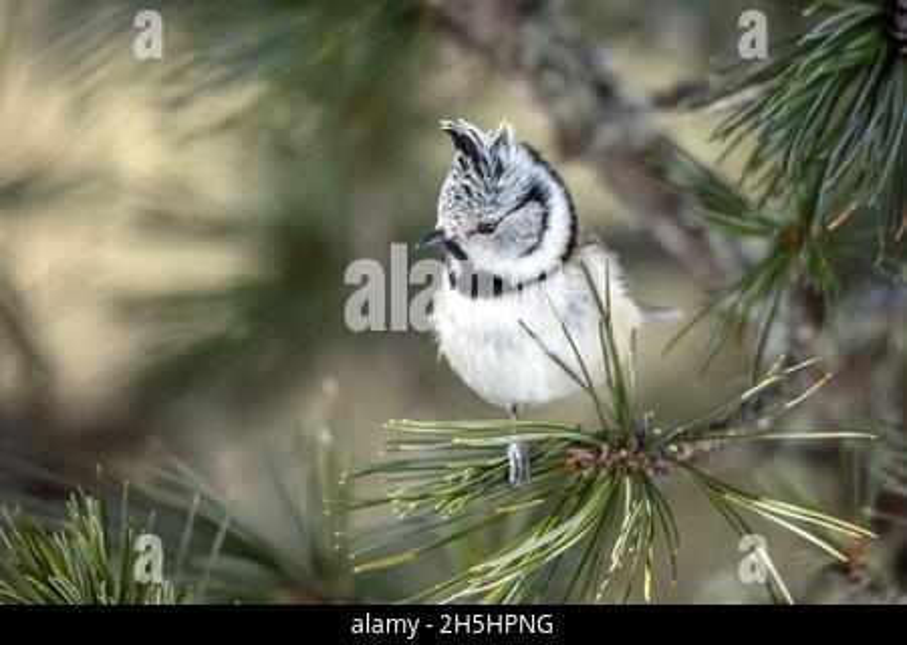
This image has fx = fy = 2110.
Relative to the camera, is the point at [277, 402] nearer than the bird? Write 1 for yes and 0 for no.
0
What's the z-distance of the point at [293, 285] from the camera? Give it in mm.
785 mm
For this photo, is the point at [855, 91] or the point at [551, 285] closer to the camera?
The point at [855, 91]
